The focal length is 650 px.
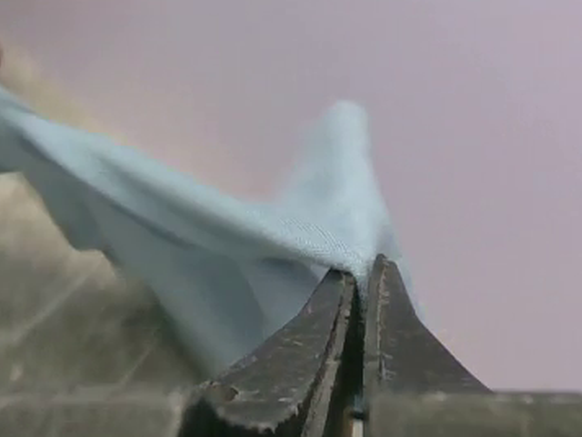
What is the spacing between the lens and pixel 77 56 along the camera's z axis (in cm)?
85.1

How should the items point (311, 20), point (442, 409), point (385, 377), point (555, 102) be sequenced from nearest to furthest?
1. point (442, 409)
2. point (385, 377)
3. point (555, 102)
4. point (311, 20)

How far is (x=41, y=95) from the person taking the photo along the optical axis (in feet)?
2.949

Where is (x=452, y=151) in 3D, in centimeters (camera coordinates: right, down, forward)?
(15.5, -6.4, 60.2)

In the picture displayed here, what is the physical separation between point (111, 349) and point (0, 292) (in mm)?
128

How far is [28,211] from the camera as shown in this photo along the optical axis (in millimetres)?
787

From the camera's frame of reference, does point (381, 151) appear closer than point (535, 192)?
No

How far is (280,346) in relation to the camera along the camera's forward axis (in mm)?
95

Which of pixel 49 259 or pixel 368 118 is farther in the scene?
pixel 49 259

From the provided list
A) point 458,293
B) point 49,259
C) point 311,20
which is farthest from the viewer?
point 49,259

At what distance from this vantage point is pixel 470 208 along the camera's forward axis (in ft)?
2.046

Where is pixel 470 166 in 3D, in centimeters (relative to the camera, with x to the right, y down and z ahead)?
(17.1, -5.0, 59.9)

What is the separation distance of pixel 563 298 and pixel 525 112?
20.0 centimetres

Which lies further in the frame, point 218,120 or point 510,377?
point 218,120

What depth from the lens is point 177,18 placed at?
720mm

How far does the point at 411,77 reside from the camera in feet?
1.927

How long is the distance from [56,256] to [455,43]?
0.498 meters

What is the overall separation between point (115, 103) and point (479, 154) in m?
0.489

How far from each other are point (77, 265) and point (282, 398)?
2.393ft

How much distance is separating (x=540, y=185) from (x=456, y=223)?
0.337 ft

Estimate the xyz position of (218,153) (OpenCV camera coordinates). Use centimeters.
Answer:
(-8.5, -7.9, 79.3)

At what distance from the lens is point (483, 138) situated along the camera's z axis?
22.63 inches

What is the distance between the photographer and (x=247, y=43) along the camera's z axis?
0.680m
